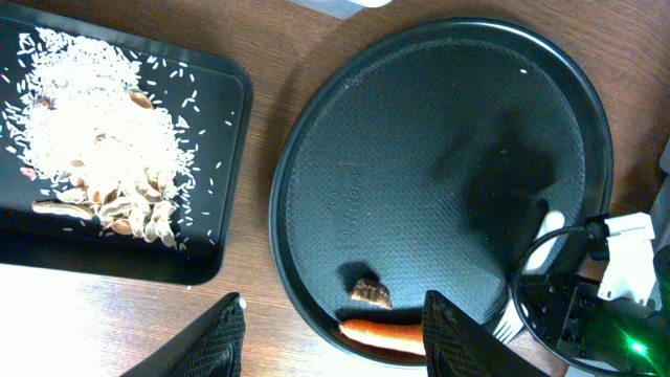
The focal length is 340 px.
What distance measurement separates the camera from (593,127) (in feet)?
1.157

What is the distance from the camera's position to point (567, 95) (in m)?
0.342

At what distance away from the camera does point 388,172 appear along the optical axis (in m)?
0.331

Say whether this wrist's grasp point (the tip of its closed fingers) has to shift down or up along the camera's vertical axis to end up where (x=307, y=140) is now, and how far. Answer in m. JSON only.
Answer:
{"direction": "up", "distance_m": 0.077}

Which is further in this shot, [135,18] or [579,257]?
[579,257]

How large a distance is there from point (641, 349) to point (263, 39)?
37.9 cm

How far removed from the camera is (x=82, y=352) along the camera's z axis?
324mm

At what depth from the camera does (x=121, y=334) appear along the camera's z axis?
0.327 metres

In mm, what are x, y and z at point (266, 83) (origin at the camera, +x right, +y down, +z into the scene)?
(-60, -91, 293)

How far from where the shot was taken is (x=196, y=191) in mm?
302

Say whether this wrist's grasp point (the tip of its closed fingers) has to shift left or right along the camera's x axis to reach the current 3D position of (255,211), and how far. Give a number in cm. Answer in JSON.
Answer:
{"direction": "left", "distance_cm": 7.4}

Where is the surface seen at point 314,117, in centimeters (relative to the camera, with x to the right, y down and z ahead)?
(-1.9, -6.3, 30.2)

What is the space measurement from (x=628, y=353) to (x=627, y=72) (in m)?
0.280

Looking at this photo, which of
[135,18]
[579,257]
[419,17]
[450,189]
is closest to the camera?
[135,18]

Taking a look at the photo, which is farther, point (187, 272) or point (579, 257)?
point (579, 257)

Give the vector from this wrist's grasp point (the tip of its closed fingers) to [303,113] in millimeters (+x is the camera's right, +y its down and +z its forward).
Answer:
(-27, -99, 199)

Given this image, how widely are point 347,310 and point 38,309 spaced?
0.289 metres

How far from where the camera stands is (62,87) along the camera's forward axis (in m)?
0.261

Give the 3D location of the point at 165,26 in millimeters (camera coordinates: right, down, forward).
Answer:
(-135, -129, 268)

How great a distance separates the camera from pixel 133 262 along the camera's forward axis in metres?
0.288

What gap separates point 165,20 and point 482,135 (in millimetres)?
300

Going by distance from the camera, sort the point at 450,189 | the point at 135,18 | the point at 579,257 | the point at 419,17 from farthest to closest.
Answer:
the point at 579,257 > the point at 450,189 > the point at 419,17 > the point at 135,18

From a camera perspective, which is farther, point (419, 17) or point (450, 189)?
point (450, 189)

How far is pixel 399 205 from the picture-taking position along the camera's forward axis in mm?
342

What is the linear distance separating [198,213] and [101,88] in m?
0.125

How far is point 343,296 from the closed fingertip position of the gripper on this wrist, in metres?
0.273

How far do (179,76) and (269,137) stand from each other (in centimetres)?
8.7
